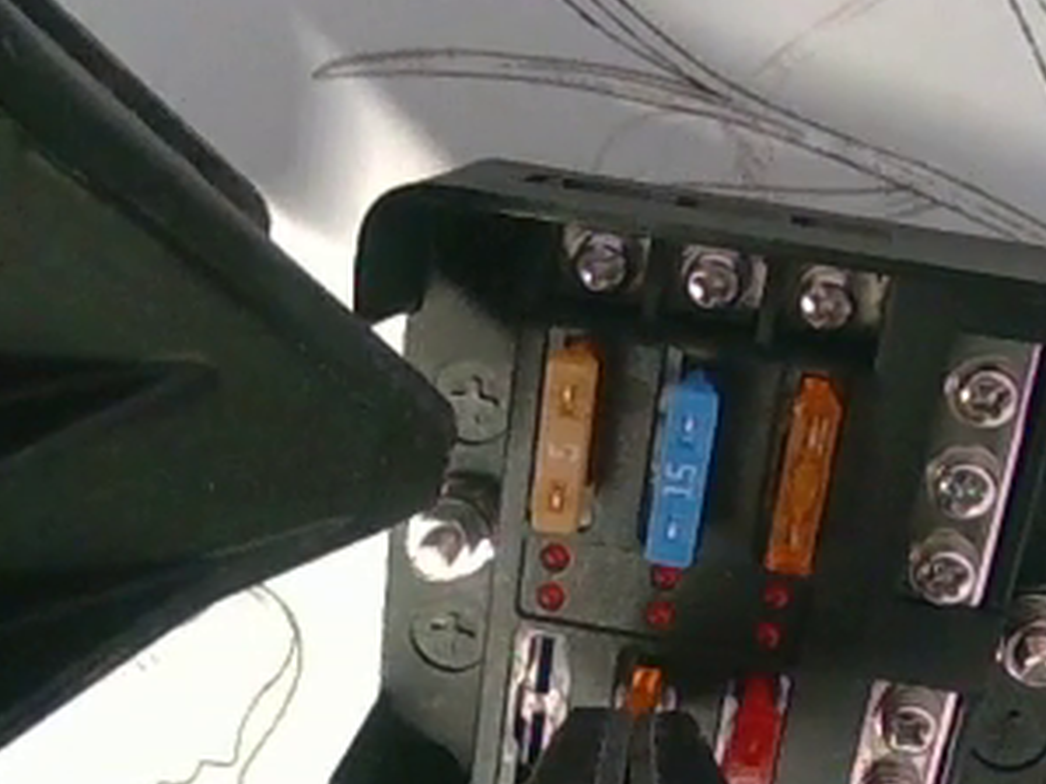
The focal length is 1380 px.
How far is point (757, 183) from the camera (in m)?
0.162
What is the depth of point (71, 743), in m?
0.202
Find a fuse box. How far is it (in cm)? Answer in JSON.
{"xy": [799, 477], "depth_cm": 14.3}
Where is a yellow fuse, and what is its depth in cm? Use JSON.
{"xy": [575, 372], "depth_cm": 14.3}
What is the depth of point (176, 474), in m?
0.110
